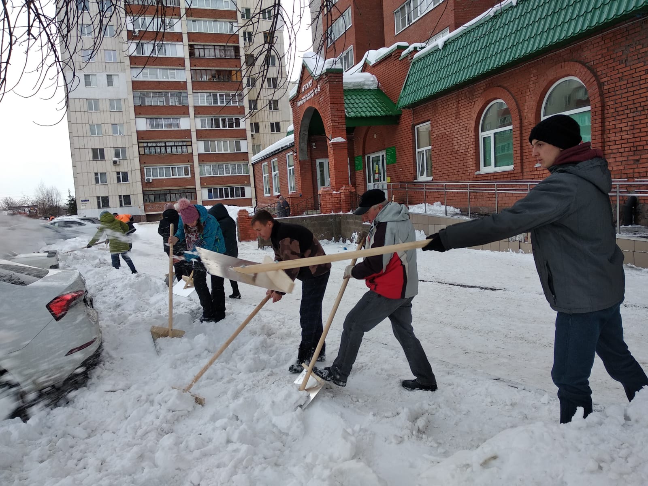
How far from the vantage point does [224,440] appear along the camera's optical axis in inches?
111

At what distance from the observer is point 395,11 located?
747 inches

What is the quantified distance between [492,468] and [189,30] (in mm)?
48430

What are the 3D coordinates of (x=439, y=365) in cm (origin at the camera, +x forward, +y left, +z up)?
(417, -113, -120)

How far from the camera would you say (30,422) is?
3.06 metres

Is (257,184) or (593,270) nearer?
(593,270)

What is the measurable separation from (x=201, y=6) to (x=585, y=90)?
144 feet

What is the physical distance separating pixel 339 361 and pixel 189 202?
376 centimetres

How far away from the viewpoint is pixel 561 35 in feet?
26.7

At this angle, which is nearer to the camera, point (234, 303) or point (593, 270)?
point (593, 270)

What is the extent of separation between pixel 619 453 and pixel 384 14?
2159cm

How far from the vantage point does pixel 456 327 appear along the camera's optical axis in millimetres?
5418

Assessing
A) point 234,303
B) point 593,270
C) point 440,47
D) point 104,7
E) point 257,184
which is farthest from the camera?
point 257,184

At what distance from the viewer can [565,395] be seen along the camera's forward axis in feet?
7.74

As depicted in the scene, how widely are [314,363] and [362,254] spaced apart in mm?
1473

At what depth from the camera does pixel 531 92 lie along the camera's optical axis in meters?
9.62

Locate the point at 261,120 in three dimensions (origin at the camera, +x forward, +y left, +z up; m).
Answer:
(45.81, 6.78, 13.18)

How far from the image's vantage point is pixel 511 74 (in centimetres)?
1012

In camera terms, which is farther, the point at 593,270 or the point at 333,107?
the point at 333,107

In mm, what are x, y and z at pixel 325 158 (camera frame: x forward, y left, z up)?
(18625, -44, 3693)

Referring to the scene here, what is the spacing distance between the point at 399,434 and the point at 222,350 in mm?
1652

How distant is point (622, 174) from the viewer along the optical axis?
7.97 metres

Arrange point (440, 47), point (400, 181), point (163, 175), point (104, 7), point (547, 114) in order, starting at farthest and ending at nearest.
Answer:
1. point (163, 175)
2. point (400, 181)
3. point (440, 47)
4. point (547, 114)
5. point (104, 7)
